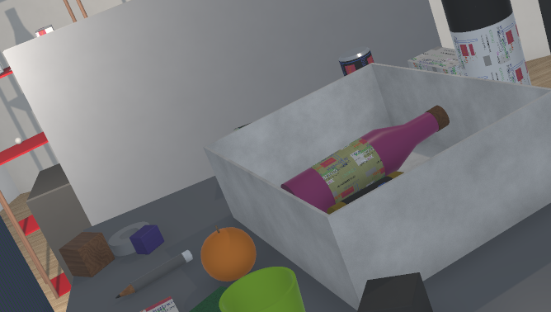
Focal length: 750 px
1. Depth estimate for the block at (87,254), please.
Somewhere near 43.7 in.
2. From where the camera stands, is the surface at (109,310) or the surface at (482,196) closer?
The surface at (482,196) is closer.
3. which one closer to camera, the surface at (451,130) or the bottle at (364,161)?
It looks like the bottle at (364,161) is nearer.
